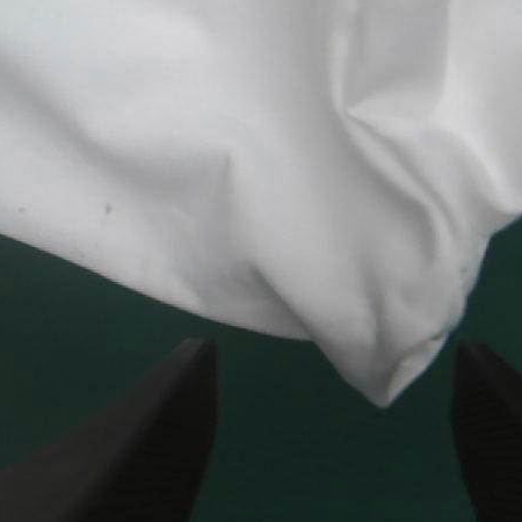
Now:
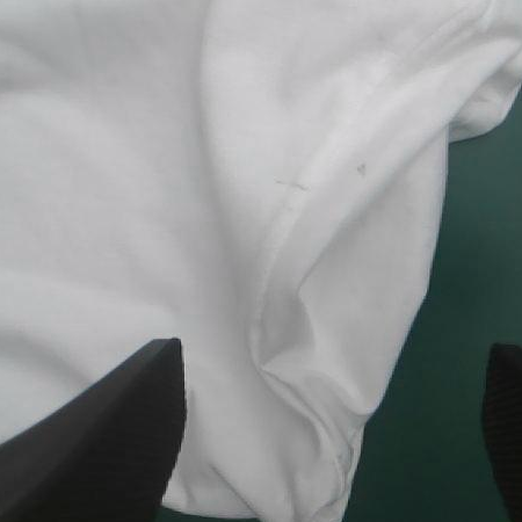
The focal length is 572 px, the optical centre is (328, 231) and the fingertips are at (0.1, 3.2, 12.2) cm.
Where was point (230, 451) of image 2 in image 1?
[282, 249]
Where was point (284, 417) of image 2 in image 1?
[376, 200]
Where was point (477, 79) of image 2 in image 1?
out of view
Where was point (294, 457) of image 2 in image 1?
[386, 265]
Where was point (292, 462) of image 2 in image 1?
[383, 272]
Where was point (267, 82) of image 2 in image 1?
out of view
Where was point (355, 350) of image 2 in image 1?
[516, 107]
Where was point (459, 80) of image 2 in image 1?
out of view
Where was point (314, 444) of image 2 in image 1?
[425, 246]
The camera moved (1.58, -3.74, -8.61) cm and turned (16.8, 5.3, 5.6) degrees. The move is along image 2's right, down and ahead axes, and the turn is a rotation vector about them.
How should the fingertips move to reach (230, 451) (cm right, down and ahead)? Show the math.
Match in image 1: (282, 249)
Lens distortion: small
With the camera's turn undone = (282, 249) rotated by (-16.8, -5.3, -5.6) degrees = (235, 432)
Shift in y = 432 - 451 = -19 px
Pixels from centre = 432 - 231 = 201 px
Depth = (focal length * move down - pixels from centre * move ahead) / shift = (572 * (-3.74) - 201 * (-8.61)) / (-19) = (-2139.28 - (-1730.61)) / (-19) = -408.67 / (-19) = 21.5 cm
Right of the camera = (x - centre x) * depth / focal length = (230 - 328) * 21.5 / 572 = -3.7 cm
Down from the camera = (y - centre y) * depth / focal length = (451 - 231) * 21.5 / 572 = 8.3 cm
Offset = (right, down, depth) - fingertips = (-3.7, 8.3, 21.5) - (0.1, 3.2, 12.2) = (-3.8, 5.1, 9.3) cm
Between the fingers? no
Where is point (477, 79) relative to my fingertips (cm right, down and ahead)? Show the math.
Match in image 1: out of view, so can't triangulate
Depth ≈ 19.9 cm
Right of the camera = (x - centre x) * depth / focal length = (477 - 328) * 19.9 / 572 = 5.2 cm
Down from the camera = (y - centre y) * depth / focal length = (79 - 231) * 19.9 / 572 = -5.3 cm
Offset = (right, down, depth) - fingertips = (5.2, -5.3, 19.9) - (0.1, 3.2, 12.2) = (5.1, -8.5, 7.7) cm
Between the fingers? no
